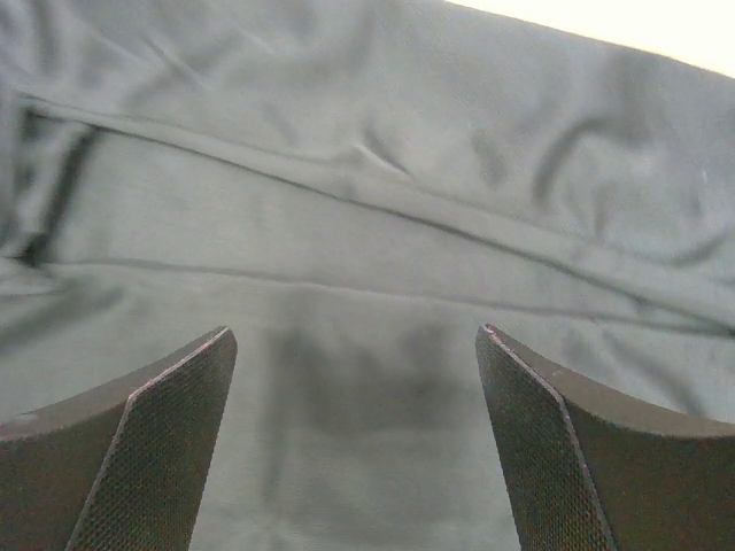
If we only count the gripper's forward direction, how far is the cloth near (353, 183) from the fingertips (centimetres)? 7
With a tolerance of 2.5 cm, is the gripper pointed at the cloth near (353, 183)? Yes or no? Yes.
